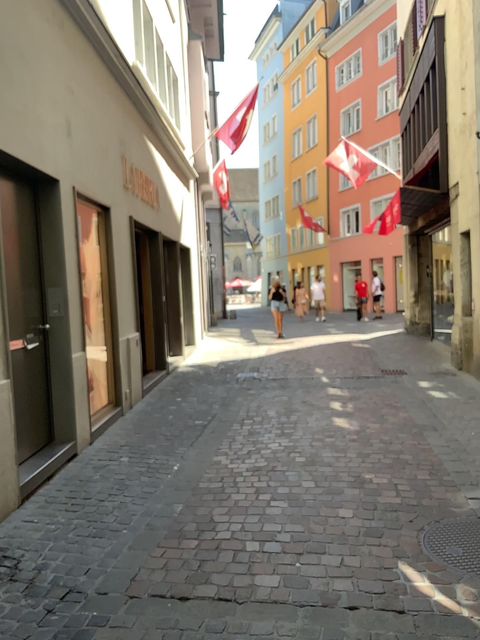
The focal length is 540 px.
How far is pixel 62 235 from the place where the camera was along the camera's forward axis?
14.6 ft

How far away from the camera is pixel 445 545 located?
2.87 metres

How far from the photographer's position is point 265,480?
386 cm

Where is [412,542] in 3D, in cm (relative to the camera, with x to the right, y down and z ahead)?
(92, 120, 289)

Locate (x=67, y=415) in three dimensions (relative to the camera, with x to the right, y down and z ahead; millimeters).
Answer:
(-1474, 823, 4598)

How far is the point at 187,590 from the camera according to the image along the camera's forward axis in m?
2.51

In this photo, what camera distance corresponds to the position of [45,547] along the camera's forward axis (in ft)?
9.75

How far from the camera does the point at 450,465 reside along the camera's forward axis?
409 cm

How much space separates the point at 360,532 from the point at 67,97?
4.20m

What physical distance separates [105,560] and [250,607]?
89 centimetres

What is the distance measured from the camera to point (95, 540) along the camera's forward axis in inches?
120

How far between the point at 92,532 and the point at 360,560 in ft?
5.00

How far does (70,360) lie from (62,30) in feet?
9.44

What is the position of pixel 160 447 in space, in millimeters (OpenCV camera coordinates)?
(-715, 1143, 4781)

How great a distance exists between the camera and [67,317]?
455 centimetres

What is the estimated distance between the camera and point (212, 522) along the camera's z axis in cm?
320

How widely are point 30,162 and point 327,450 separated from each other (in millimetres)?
3202
